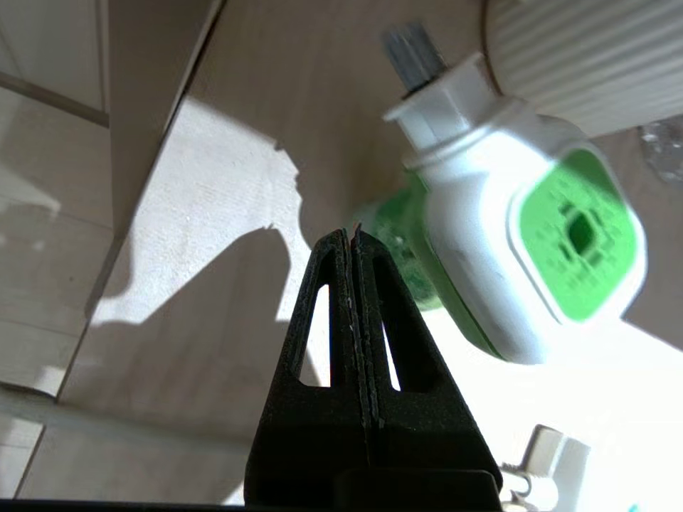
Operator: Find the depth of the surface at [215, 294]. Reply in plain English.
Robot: From where the picture was taken, the surface at [215, 294] is about 0.158 m away.
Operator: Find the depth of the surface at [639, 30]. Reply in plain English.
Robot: From where the picture was taken, the surface at [639, 30] is about 0.162 m away.
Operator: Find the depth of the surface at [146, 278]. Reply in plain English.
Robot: From where the picture was taken, the surface at [146, 278] is about 0.148 m away.
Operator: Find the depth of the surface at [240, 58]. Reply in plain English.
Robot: From where the picture was taken, the surface at [240, 58] is about 0.165 m away.
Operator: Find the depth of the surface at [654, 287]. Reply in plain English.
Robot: From where the picture was taken, the surface at [654, 287] is about 0.267 m away.
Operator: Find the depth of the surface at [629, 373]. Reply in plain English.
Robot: From where the picture was taken, the surface at [629, 373] is about 0.255 m away.
